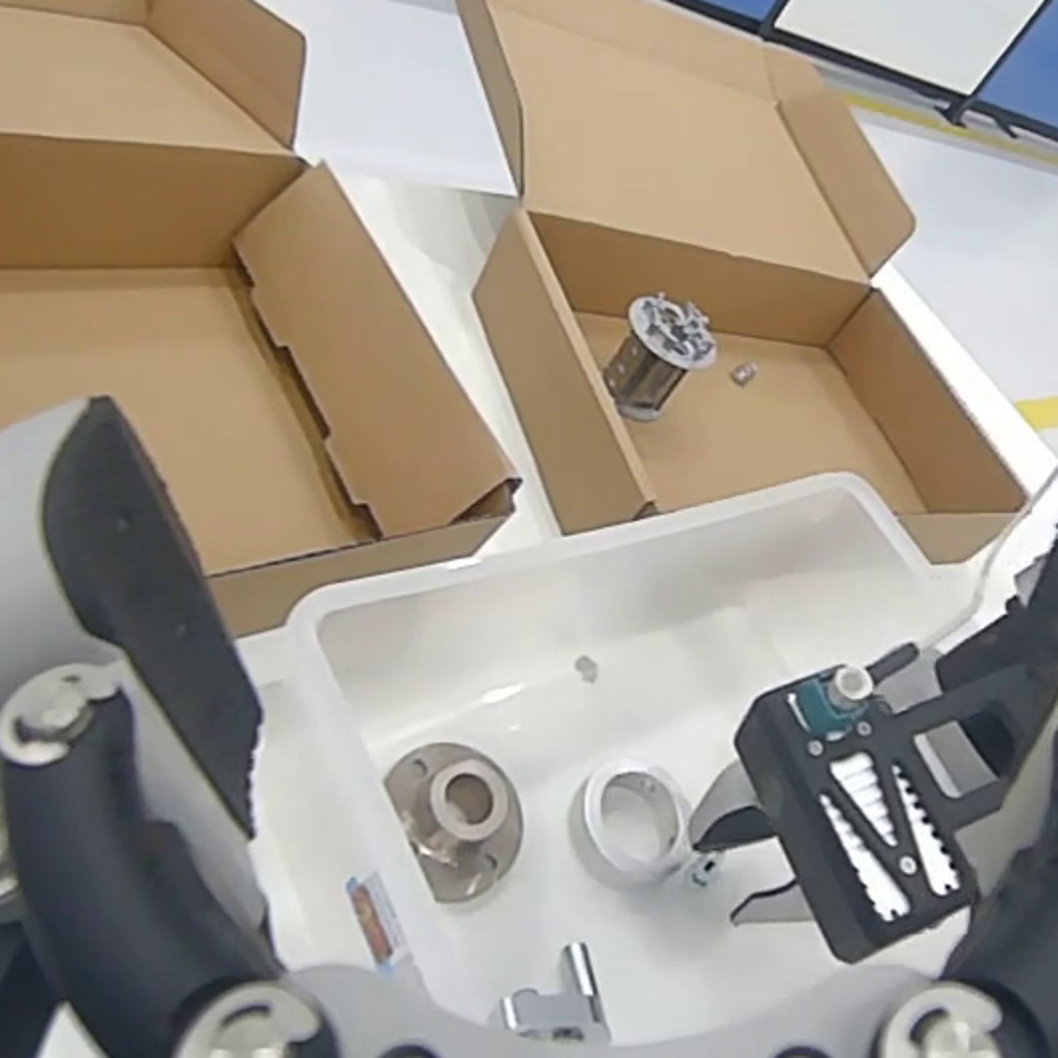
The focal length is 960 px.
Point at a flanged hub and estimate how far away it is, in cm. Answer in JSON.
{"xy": [452, 807], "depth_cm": 35.8}
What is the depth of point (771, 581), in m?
0.498
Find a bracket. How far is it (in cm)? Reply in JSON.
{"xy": [573, 1007], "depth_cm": 31.8}
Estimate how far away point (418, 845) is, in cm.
34.0
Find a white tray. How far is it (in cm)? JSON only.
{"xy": [833, 492], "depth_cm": 45.3}
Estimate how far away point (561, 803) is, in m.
0.392
